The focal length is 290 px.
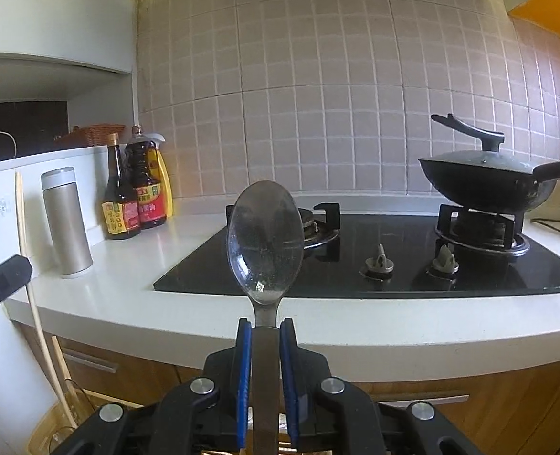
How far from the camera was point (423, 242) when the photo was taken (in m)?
0.490

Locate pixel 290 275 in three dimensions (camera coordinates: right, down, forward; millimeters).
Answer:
(5, 21, 131)

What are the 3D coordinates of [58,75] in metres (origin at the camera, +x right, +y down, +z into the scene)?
(-0.606, -0.455, 0.570)

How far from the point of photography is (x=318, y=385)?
7.7cm

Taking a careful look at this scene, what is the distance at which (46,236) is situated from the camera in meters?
0.494

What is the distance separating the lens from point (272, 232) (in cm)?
13.6

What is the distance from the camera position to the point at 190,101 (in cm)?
79.9

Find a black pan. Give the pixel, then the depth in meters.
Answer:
(486,177), 0.382 meters

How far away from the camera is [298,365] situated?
88 mm

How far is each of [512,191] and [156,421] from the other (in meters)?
0.523

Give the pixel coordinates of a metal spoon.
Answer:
[265,239]

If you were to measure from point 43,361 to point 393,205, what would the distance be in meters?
0.924

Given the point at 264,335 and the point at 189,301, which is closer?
the point at 264,335

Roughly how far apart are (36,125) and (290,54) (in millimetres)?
856

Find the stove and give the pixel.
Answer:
(387, 253)

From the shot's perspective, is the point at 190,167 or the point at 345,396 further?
the point at 190,167

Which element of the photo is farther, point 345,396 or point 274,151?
point 274,151

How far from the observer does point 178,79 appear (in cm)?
78.5

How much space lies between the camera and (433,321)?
27.0cm

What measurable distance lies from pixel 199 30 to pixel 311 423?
971 mm
